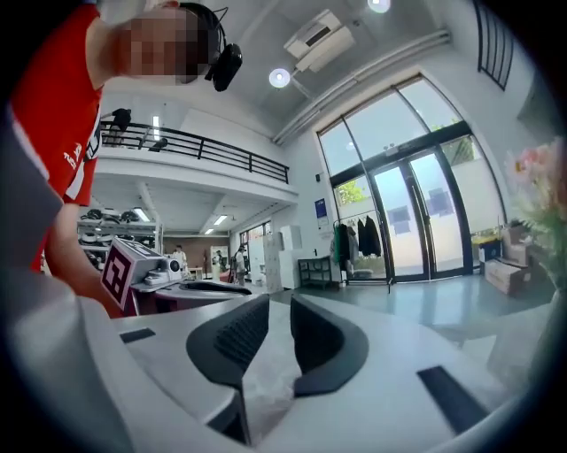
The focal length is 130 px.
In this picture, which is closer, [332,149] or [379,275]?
[379,275]

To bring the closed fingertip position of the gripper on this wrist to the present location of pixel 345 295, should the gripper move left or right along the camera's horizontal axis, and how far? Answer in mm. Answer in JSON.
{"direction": "right", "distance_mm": 1160}

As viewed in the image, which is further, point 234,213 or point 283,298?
point 234,213

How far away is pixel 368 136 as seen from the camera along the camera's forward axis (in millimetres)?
2573

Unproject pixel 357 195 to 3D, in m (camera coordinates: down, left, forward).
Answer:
(-0.717, -1.789, 2.884)

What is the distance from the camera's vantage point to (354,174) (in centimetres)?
287.6

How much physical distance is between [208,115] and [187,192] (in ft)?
7.37

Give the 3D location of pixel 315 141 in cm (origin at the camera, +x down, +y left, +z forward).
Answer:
(-243.7, -97.5, 342.7)

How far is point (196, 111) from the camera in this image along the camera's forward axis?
256.9 centimetres

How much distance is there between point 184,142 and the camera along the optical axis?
2282 mm

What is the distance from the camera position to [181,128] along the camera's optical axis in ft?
7.46

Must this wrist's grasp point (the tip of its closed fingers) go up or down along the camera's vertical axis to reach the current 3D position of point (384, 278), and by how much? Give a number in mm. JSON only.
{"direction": "down", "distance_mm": 1059}

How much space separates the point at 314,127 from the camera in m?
3.44

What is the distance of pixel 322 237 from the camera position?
3.12 meters

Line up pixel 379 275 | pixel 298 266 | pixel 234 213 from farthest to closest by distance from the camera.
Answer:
1. pixel 234 213
2. pixel 298 266
3. pixel 379 275

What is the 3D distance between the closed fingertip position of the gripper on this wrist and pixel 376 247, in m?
2.79

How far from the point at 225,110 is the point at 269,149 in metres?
1.80

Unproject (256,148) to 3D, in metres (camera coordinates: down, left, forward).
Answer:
(-2.259, 0.749, 3.555)

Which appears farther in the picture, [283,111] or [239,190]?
[283,111]

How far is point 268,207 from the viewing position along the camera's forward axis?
4.65m

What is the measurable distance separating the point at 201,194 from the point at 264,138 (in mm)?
2651

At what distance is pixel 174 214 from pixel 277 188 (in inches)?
144.20

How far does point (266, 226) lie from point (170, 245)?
14.928 feet

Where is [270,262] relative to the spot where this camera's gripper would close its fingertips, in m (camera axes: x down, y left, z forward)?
(1.078, 0.341, 3.854)

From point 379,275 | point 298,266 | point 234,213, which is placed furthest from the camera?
point 234,213

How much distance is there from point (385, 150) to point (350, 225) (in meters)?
1.88

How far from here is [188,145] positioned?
2347 millimetres
